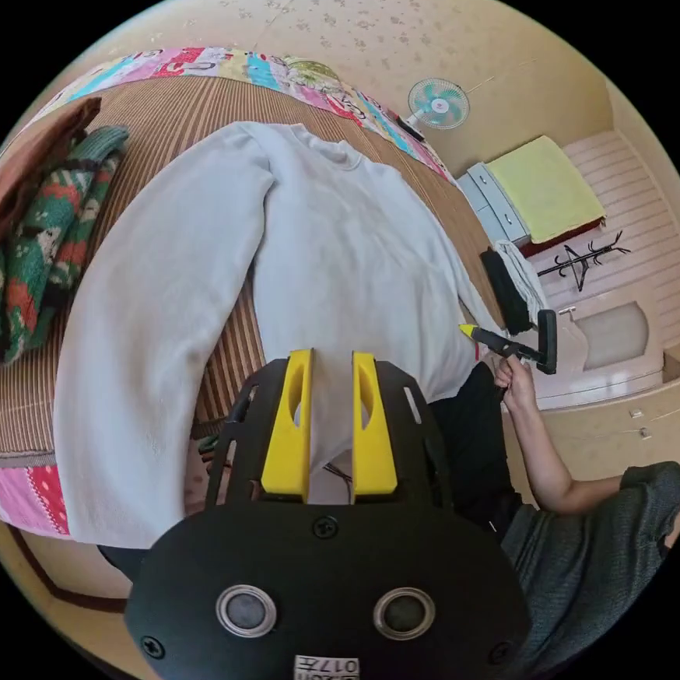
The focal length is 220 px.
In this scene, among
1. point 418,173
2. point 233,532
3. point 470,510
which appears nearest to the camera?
point 233,532

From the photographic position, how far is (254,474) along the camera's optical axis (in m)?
0.06

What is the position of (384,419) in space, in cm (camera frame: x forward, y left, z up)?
(8.2, -1.8, -3.1)

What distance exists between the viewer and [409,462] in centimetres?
6.5

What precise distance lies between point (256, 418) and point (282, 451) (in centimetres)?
1.9

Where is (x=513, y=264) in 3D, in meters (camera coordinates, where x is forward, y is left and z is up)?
(0.726, -0.722, 0.331)

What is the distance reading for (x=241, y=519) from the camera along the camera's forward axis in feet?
0.14

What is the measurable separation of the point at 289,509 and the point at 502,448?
64.6 cm

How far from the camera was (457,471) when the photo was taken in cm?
43.6

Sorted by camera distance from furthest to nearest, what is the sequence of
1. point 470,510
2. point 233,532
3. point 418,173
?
point 418,173 → point 470,510 → point 233,532

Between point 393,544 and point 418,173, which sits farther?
point 418,173

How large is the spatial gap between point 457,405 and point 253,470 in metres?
0.60

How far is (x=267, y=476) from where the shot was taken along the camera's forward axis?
0.06 meters

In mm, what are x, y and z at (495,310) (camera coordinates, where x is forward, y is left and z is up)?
(726, -599, 123)

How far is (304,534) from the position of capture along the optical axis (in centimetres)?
4.0

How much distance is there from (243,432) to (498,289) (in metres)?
1.02

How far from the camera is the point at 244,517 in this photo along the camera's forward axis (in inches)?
1.67

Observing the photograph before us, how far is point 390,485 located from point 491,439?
1.959 feet

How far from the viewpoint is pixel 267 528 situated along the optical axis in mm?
40

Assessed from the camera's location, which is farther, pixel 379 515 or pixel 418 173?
pixel 418 173

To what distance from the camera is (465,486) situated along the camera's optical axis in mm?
400
